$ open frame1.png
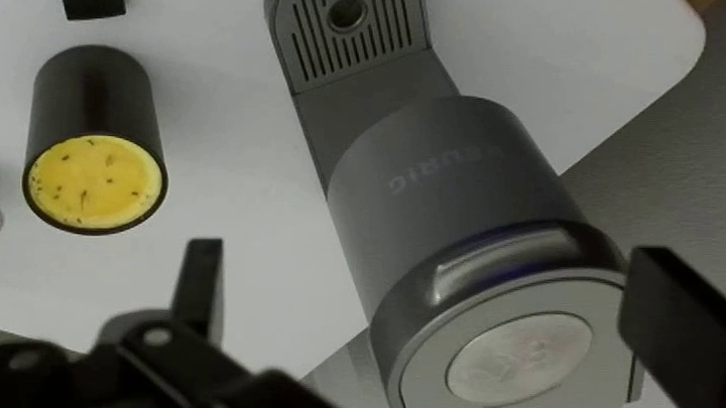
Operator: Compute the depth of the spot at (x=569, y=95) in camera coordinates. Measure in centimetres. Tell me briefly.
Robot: The spot at (x=569, y=95) sits about 65.5 cm away.
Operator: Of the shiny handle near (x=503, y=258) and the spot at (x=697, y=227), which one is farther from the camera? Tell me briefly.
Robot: I'd go with the spot at (x=697, y=227).
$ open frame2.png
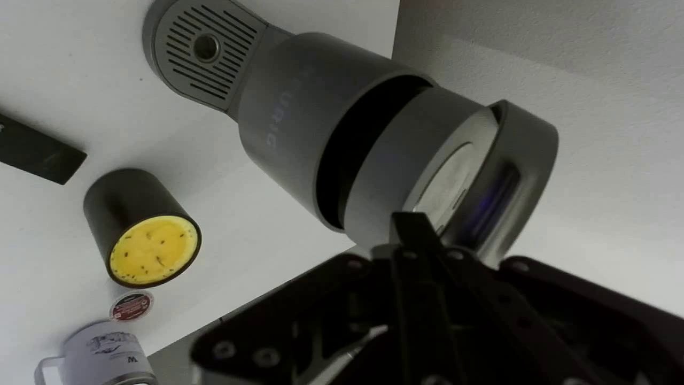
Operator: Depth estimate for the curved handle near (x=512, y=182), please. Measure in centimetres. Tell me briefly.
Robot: 17.6 cm or so.
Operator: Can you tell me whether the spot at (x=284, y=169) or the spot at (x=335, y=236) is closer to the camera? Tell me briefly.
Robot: The spot at (x=284, y=169) is nearer the lens.
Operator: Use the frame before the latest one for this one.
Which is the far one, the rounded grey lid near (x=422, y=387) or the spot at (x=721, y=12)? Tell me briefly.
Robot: Farther: the spot at (x=721, y=12)
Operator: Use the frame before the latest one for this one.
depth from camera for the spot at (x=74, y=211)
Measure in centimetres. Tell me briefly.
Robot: The depth is 46.8 cm.
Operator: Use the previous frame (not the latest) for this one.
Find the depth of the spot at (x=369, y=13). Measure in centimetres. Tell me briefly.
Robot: Maybe 51.6 cm.
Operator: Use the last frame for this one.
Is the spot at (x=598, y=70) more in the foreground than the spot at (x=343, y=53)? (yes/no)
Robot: no
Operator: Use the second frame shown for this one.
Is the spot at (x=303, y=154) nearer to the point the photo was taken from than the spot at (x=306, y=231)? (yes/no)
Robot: yes
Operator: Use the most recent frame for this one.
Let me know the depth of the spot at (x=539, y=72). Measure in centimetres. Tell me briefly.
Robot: It's roughly 62.9 cm from the lens.
